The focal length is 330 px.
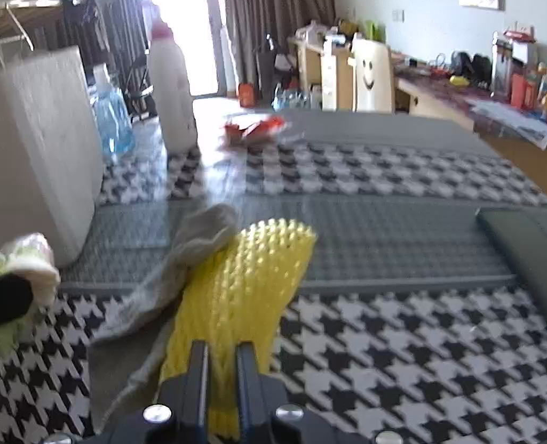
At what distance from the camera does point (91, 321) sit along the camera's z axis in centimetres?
17.6

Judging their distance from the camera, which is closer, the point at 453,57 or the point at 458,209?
the point at 458,209

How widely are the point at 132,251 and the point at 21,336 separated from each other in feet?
0.451

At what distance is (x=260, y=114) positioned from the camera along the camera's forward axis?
505mm

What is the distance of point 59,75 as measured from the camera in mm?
213

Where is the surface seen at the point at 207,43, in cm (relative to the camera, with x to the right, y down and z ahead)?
(-67.7, -211.4, 336.3)

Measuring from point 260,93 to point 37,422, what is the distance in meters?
3.563

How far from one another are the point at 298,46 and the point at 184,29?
1468 millimetres

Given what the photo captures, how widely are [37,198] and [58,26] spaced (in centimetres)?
419.7

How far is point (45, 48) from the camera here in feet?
9.327

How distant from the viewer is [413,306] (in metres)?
0.186

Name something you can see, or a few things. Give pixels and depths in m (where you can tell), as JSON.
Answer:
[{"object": "yellow foam net", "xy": [248, 277]}, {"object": "grey sock", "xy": [189, 250], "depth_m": 0.154}, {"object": "table", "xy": [381, 330], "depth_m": 0.172}]

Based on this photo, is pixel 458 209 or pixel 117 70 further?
pixel 117 70

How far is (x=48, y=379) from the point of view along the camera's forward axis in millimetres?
138

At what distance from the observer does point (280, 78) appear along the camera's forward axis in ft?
9.812

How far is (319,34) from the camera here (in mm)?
2479

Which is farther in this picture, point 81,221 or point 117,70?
point 117,70

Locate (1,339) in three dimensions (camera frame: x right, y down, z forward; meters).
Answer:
(-0.102, 0.042, 0.086)
